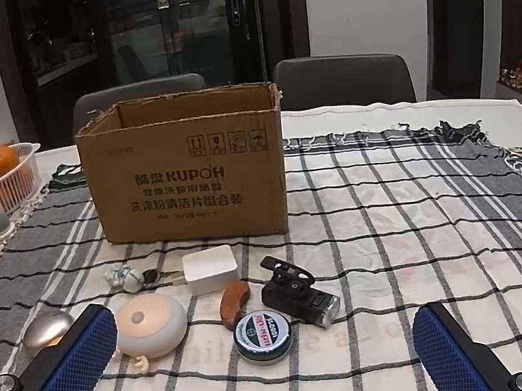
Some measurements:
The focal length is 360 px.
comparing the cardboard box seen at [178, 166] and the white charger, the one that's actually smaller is the white charger.
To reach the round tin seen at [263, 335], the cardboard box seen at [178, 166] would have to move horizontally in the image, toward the right.
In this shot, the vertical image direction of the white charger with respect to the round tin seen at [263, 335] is up.
